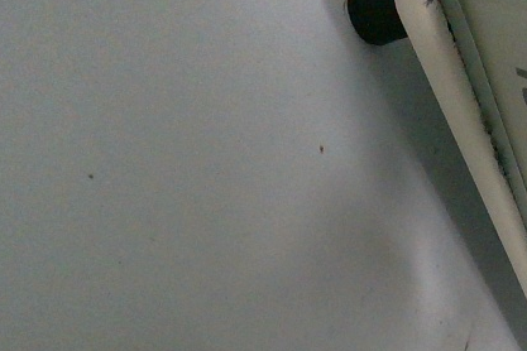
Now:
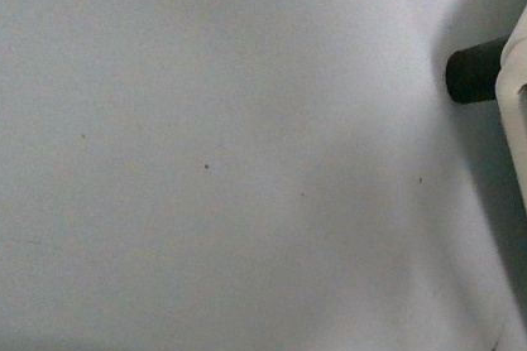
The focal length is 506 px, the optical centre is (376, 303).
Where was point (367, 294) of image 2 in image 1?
[249, 311]
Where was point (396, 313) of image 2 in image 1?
[304, 330]
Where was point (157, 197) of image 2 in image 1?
out of view
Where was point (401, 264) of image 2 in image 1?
[305, 264]
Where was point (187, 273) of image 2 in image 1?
out of view
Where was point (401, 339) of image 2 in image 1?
out of view
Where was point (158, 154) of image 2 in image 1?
out of view
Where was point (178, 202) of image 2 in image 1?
out of view
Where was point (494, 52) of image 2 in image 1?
out of view
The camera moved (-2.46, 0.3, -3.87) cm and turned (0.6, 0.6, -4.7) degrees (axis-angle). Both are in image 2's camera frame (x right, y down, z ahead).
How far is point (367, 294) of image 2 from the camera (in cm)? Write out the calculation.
Match in image 1: (249, 311)
Lens distortion: small
Corrected for the turn = (249, 311) rotated by (-0.6, -0.6, 4.7) degrees = (243, 306)
Shift in x = 243 - 367 = -124 px
Pixels from centre = 243 - 376 = -133 px
Depth = (focal length · move right - pixels from centre · move ahead) / shift = (506 · (-2.46) - (-133) · (-3.87)) / (-124) = (-1244.76 - 514.71) / (-124) = -1759.47 / (-124) = 14.2 cm
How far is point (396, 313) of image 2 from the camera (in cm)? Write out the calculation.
Match in image 1: (304, 330)
Lens distortion: small
Corrected for the turn = (304, 330) rotated by (-0.6, -0.6, 4.7) degrees = (296, 329)
Shift in x = 296 - 396 = -100 px
Pixels from centre = 296 - 376 = -80 px
Depth = (focal length · move right - pixels from centre · move ahead) / shift = (506 · (-2.46) - (-80) · (-3.87)) / (-100) = (-1244.76 - 309.6) / (-100) = -1554.36 / (-100) = 15.5 cm
